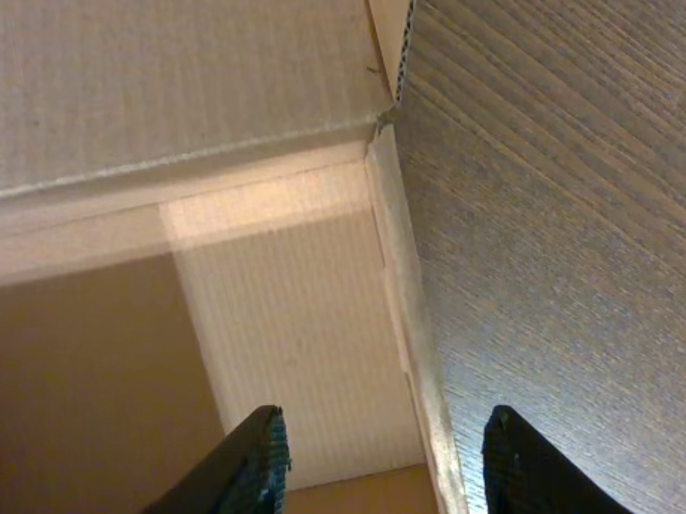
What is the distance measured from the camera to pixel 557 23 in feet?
0.57

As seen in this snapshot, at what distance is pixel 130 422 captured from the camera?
0.21 meters

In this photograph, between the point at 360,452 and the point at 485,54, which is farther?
the point at 360,452

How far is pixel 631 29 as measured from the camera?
0.563 feet

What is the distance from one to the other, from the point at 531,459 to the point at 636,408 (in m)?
0.17

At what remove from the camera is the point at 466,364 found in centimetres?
19.8

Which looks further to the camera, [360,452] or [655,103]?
[360,452]

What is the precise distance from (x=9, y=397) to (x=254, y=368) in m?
0.10

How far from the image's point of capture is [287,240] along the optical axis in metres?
0.19

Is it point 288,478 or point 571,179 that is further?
point 288,478

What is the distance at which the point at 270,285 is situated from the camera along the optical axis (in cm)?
19.6

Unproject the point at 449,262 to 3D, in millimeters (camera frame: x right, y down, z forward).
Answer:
(43, 2, 191)

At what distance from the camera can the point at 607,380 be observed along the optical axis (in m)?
0.20

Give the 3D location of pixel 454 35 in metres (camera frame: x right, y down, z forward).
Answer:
(0.041, -0.082, 0.176)

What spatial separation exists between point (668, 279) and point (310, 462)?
0.17 metres

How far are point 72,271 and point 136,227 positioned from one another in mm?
31

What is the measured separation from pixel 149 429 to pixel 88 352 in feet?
0.13

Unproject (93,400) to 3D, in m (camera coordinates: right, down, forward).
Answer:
(-0.100, 0.058, 0.206)

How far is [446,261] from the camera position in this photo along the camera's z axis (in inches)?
7.51

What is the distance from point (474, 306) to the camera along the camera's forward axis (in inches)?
7.62

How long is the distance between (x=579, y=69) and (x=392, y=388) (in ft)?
0.48
